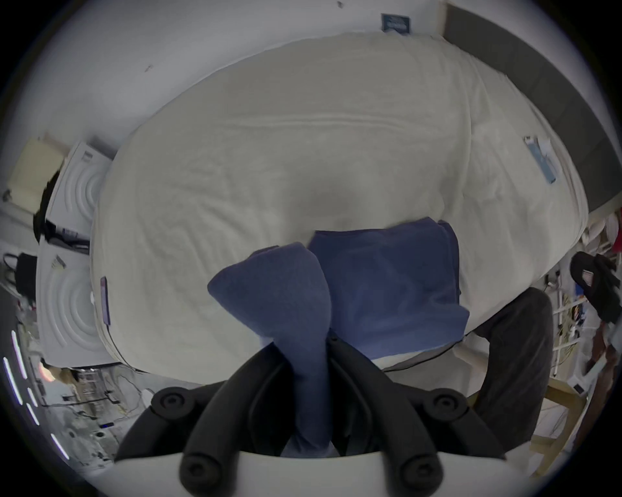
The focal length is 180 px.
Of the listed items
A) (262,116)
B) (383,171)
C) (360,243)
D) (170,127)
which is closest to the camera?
(360,243)

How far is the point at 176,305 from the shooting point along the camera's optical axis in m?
0.272

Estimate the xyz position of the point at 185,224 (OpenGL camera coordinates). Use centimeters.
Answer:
(-22.7, 4.6, -28.3)

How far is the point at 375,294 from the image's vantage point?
0.159 meters

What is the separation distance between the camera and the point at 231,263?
0.252 metres

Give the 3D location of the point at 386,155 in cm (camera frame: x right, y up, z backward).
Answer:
(10.8, 13.5, -22.9)

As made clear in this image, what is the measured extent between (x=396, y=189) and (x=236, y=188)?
0.779ft

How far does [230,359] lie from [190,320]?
9.9 cm

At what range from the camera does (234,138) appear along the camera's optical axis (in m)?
0.287

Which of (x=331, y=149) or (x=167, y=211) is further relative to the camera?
(x=167, y=211)

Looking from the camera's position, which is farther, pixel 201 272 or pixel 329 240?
pixel 201 272

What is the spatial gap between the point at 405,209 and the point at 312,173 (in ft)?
0.446

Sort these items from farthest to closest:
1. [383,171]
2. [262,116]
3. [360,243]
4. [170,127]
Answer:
1. [170,127]
2. [262,116]
3. [383,171]
4. [360,243]

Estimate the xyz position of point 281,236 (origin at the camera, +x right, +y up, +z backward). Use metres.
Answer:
(-0.039, 0.017, -0.241)

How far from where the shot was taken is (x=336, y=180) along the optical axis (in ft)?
0.781

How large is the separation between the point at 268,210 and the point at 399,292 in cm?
19.6

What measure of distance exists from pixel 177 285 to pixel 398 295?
1.136 ft

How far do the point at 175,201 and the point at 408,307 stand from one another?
1.383ft

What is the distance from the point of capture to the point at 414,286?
15.4 cm

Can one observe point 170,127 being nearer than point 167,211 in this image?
No

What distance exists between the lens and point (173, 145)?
13.35 inches

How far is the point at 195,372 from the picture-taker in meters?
0.253

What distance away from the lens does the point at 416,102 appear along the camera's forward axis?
0.753 feet
